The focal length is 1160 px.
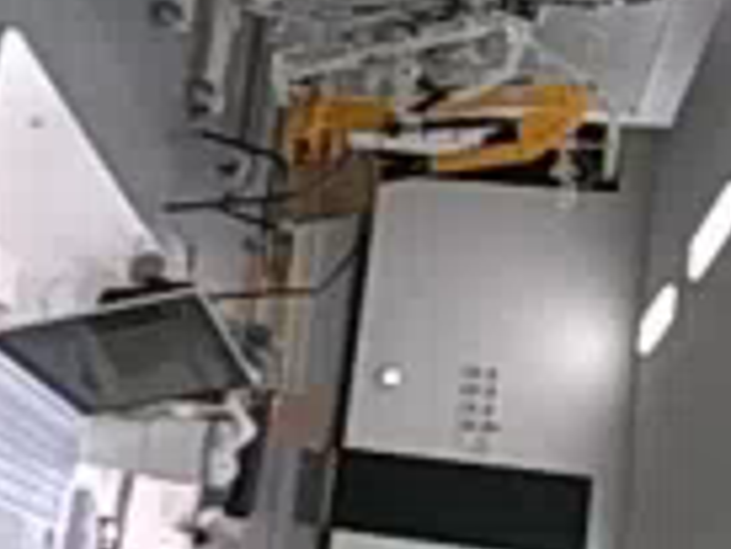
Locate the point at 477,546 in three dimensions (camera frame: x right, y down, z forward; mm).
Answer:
(798, 2007, 8525)

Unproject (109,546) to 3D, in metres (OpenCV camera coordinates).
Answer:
(-0.368, 0.390, 1.604)

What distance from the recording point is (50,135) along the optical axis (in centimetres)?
131.3

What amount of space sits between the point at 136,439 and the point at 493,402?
24.207 feet

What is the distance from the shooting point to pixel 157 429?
4.969 feet

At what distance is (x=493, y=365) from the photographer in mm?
8814

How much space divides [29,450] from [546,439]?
7.64 meters

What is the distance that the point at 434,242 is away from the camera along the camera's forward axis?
909.0cm

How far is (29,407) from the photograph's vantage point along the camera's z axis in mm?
1261

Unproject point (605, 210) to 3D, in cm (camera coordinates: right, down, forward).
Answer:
(175.0, -45.4, 902.6)

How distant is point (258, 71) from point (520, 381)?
4048 millimetres

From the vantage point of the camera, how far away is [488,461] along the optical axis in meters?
8.66

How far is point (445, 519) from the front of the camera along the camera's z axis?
8592 millimetres

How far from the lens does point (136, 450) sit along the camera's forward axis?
1513 millimetres

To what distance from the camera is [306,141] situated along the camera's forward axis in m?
6.44
